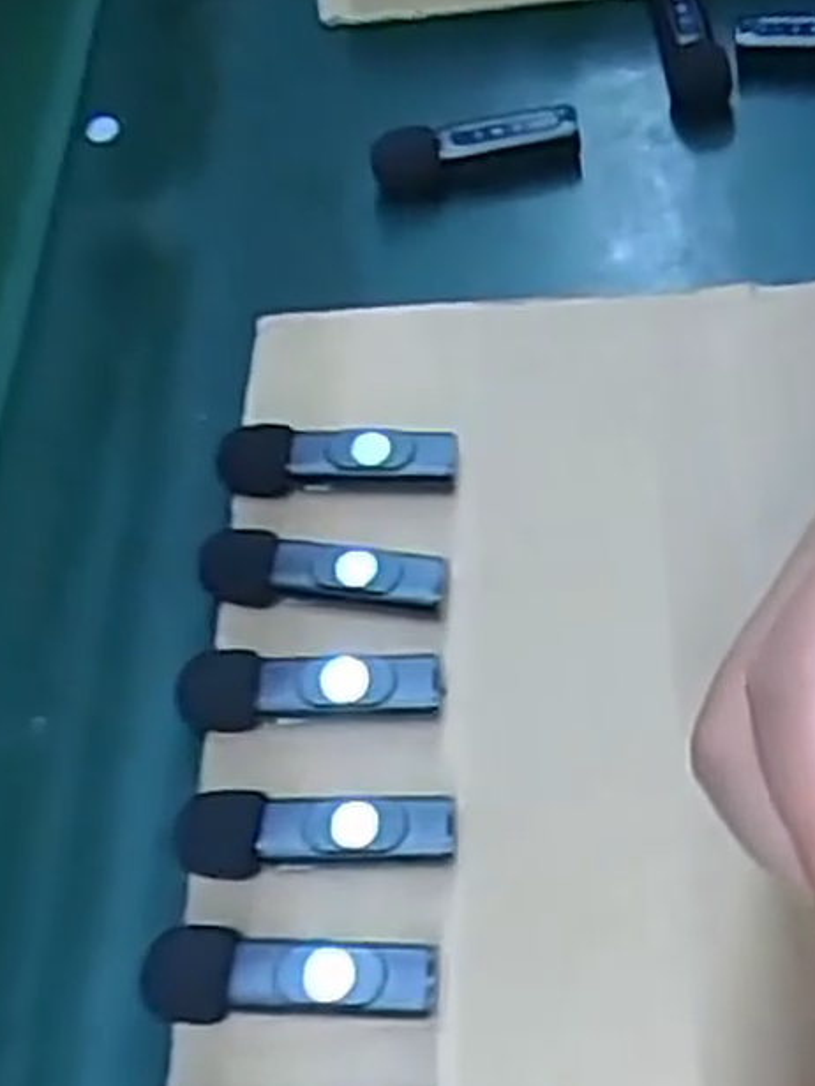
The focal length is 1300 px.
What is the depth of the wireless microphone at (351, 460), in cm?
35.5
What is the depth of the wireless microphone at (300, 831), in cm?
30.6
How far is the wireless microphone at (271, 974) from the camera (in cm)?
28.9
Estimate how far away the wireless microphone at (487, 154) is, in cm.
41.8
